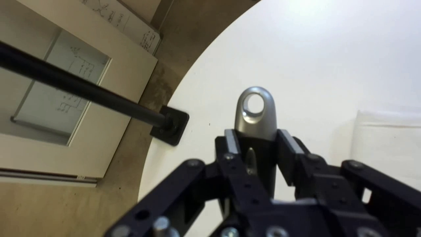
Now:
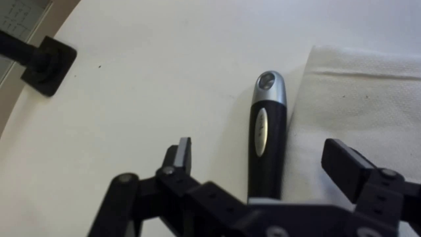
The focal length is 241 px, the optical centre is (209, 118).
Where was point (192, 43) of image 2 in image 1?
[275, 107]
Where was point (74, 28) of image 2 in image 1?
[182, 98]
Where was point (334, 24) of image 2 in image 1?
[369, 93]
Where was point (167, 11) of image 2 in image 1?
[251, 86]
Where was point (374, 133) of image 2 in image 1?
[403, 159]
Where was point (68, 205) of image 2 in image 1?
[207, 216]
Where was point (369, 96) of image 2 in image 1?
[397, 138]
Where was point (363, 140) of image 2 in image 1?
[398, 163]
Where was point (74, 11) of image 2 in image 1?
[179, 86]
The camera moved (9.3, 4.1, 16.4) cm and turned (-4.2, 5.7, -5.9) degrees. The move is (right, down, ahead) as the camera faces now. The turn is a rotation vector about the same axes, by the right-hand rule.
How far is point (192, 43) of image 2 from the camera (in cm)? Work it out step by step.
Match in image 1: (275, 107)
Lens distortion: small
Corrected for the turn = (275, 107) rotated by (4.2, -5.7, 5.9) degrees = (252, 95)
Parallax in x = 252 − 192 = 60 px
Pixels from centre = 252 − 209 = 43 px
Depth = (focal length × move right − pixels from centre × move ahead) / parallax = (241 × 9.3 − 43 × 16.4) / 60 = (2241.3 − 705.2) / 60 = 1536.1 / 60 = 25.6 cm
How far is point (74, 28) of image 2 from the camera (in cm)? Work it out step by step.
Match in image 1: (182, 98)
Lens distortion: small
Corrected for the turn = (182, 98) rotated by (4.2, -5.7, 5.9) degrees = (160, 76)
Parallax in x = 160 − 74 = 86 px
Pixels from centre = 160 − 209 = -49 px
Depth = (focal length × move right − pixels from centre × move ahead) / parallax = (241 × 9.3 − (-49) × 16.4) / 86 = (2241.3 − (-803.6)) / 86 = 3044.9 / 86 = 35.4 cm
